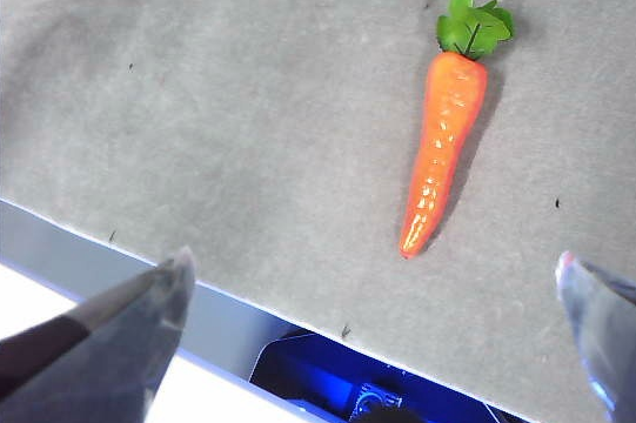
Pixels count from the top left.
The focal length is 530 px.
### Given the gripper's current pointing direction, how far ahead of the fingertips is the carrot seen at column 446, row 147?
215 mm

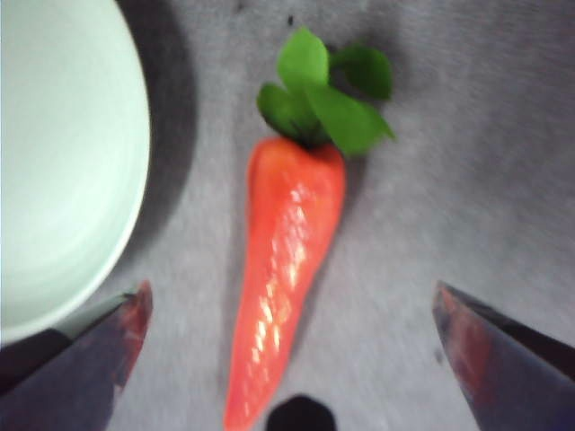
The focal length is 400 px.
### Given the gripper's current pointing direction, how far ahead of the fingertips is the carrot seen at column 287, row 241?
33 mm

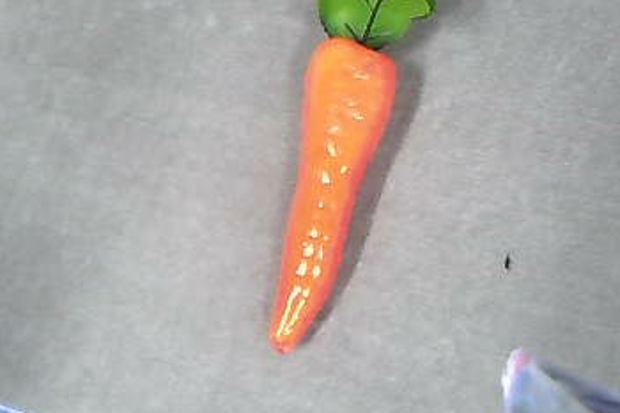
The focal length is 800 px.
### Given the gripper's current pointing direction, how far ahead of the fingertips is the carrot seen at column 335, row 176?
217 mm

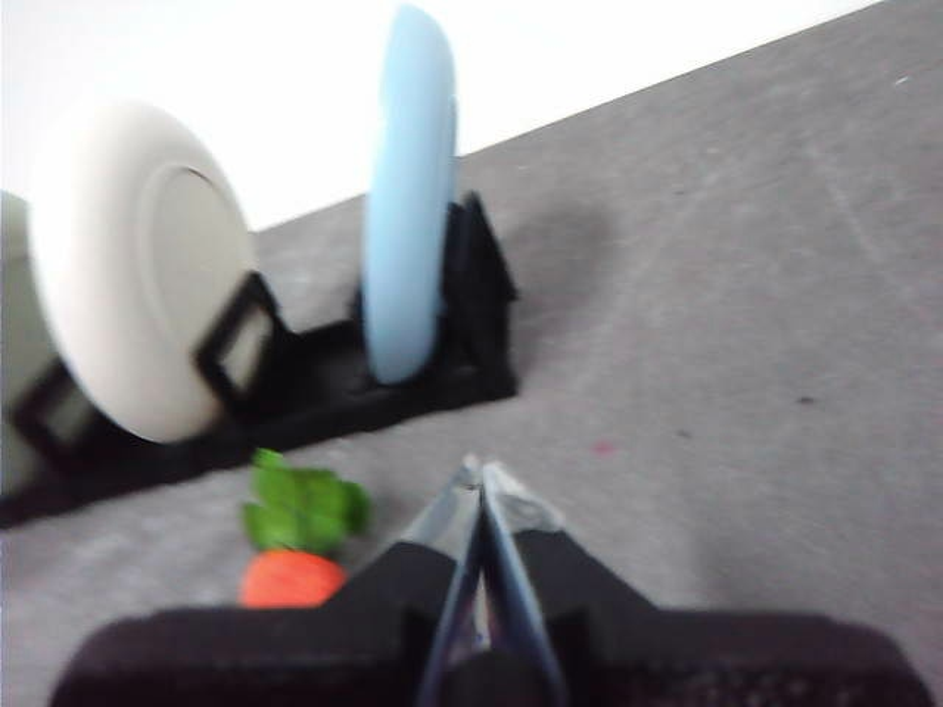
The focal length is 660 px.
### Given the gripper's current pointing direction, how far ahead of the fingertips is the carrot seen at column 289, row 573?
105 mm

